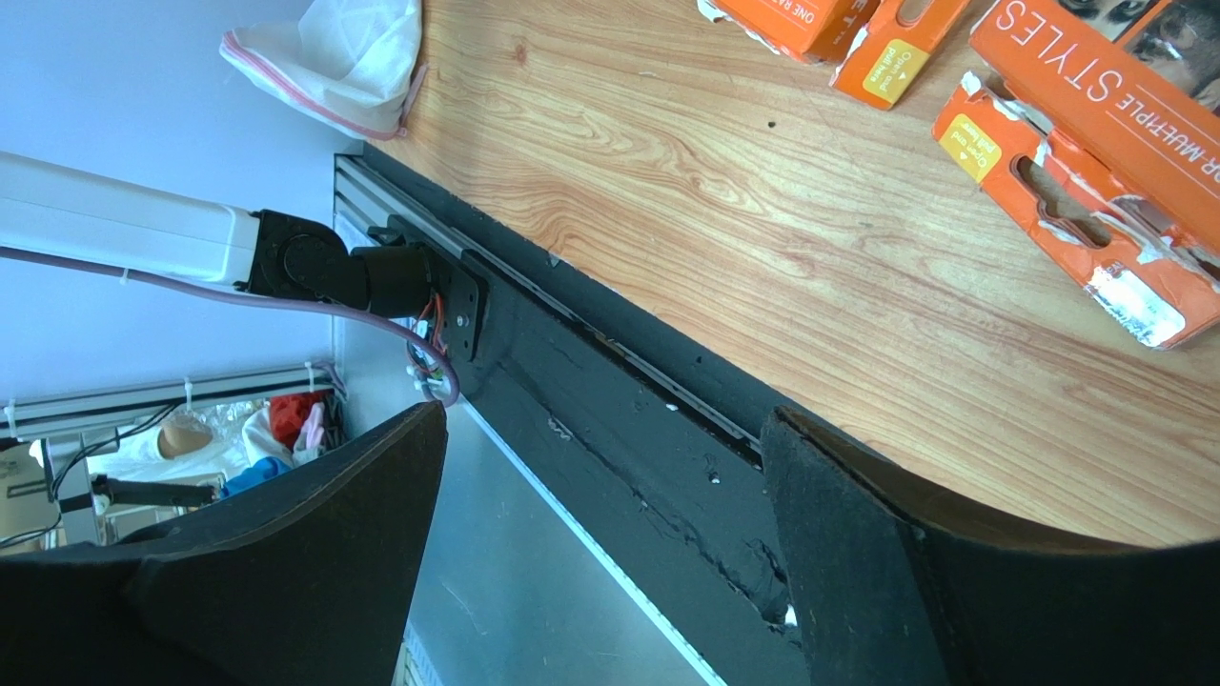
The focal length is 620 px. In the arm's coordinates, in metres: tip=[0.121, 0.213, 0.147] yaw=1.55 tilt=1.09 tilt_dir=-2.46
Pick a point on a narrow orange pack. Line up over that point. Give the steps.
Narrow orange pack: pixel (1128, 260)
Where the gripper would land: (885, 353)
Error right in the picture ≈ 0.072 m
Error up in the picture ≈ 0.036 m
Picture right, in the arm's axes = (cos(yaw), sin(yaw)) = (cos(1.55), sin(1.55)) = (0.021, 1.000)
Picture up, in the arm's axes = (-sin(yaw), cos(yaw)) = (-1.000, 0.021)
Move = error right × picture right + error up × picture up = 0.072 × (0.021, 1.000) + 0.036 × (-1.000, 0.021) = (-0.034, 0.073) m
New position = tip + move = (0.121, 0.213) + (-0.034, 0.073) = (0.087, 0.286) m
Distance to move = √((-0.034)² + 0.073²) = 0.081 m
Lined up before the move (within 0.02 m)? 0.081 ≥ 0.02, so no
